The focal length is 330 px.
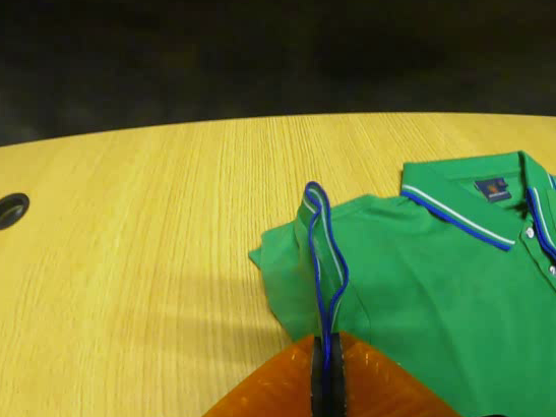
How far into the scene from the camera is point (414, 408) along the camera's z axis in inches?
2.84

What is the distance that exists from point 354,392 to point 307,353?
3.4 cm

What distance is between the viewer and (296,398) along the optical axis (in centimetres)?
8.6

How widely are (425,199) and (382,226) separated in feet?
0.14

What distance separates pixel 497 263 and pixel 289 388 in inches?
6.77

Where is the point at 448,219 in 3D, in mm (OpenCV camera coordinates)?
(120, 9, 207)

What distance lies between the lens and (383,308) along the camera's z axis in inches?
6.50

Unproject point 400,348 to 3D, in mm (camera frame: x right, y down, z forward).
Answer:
(63, 84, 148)

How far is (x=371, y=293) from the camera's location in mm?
172

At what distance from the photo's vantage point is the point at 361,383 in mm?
91

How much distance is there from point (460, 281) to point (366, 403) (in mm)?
130

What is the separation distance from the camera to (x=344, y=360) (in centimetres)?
11.0

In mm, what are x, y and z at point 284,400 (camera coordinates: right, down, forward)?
(0, 67, 85)

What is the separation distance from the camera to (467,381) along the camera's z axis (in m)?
0.13

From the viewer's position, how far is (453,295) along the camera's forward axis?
16.8 centimetres

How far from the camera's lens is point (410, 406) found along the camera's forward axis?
0.07 m

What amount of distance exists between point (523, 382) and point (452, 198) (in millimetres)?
156
